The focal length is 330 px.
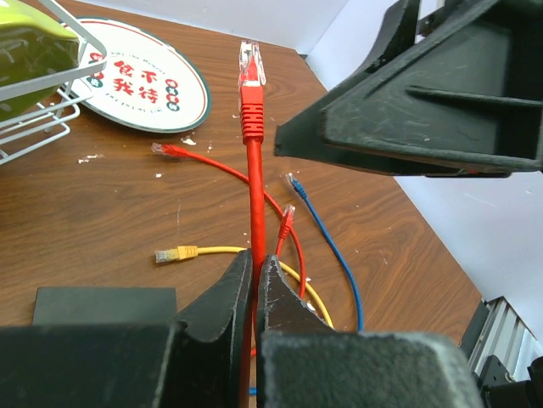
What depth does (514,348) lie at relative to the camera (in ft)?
1.960

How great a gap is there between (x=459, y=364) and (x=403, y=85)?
108 millimetres

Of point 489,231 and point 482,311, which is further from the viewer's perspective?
point 489,231

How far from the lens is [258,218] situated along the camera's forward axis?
133mm

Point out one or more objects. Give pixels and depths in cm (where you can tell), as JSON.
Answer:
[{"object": "red cable", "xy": [252, 195]}, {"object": "plate", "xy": [144, 85], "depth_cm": 43.2}]

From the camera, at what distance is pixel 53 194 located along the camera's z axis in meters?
0.296

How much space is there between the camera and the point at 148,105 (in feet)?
1.370

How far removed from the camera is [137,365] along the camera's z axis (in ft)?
0.101

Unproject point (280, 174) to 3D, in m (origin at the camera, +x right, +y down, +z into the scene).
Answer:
(0.005, -0.048, 0.500)

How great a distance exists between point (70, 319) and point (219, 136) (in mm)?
307

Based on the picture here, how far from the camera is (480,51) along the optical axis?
0.412 ft

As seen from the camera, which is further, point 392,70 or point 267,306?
point 392,70

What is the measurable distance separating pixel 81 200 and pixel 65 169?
37 mm

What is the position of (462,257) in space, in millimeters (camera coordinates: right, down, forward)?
(406, 110, 717)

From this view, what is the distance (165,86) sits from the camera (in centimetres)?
45.4

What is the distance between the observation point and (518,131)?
0.121 metres

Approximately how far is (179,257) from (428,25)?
0.887 feet

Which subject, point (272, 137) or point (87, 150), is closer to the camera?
point (87, 150)
